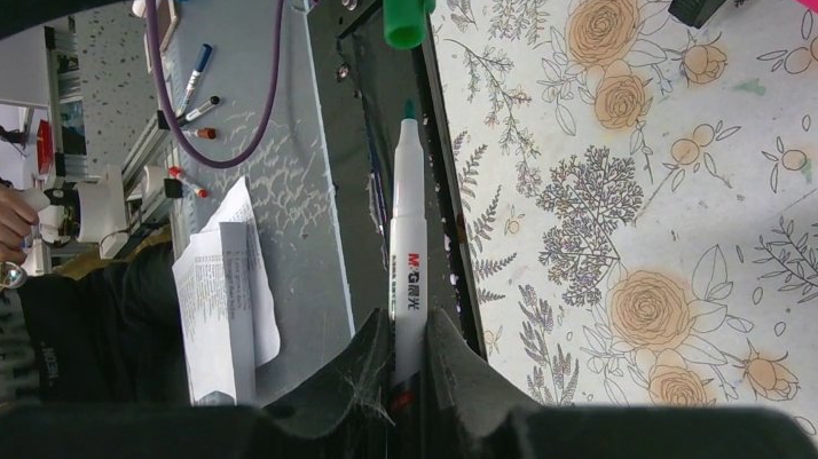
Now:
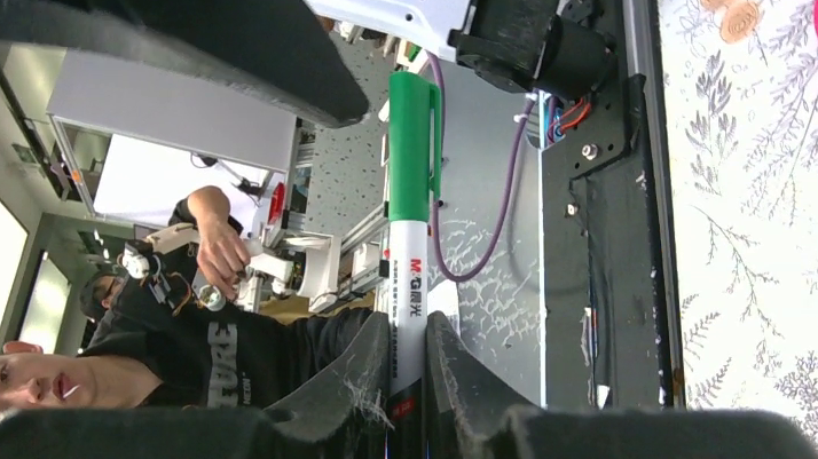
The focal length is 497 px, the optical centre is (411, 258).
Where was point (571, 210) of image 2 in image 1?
[342, 72]
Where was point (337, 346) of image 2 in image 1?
[142, 290]
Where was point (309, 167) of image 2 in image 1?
[80, 100]
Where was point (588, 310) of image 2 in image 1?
[372, 176]
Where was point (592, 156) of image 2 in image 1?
[353, 6]
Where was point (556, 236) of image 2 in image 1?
[331, 104]
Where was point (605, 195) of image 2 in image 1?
[372, 48]
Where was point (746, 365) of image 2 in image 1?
[512, 190]
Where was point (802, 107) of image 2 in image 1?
out of view
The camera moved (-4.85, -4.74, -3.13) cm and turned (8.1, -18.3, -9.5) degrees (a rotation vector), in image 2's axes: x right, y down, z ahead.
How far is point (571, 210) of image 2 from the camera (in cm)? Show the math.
Match in image 1: (342, 72)
Lens distortion: small
Corrected for the turn = (342, 72) rotated by (-8.1, 18.3, 9.5) degrees = (527, 151)
Parallax in y = 151 - 210 = -59 px
Pixels from centre = 151 - 258 = -107 px
Depth = (focal length * move down - pixels from centre * move ahead) / parallax = (497 * (-4.74) - (-107) * (-3.13)) / (-59) = (-2355.78 - 334.91) / (-59) = -2690.69 / (-59) = 45.6 cm
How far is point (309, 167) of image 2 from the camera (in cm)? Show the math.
Match in image 1: (80, 100)
Lens distortion: small
Corrected for the turn = (80, 100) rotated by (-8.1, 18.3, 9.5) degrees = (300, 158)
Parallax in x = 300 - 309 = -9 px, too small to triangulate
Depth ≈ 237.7 cm
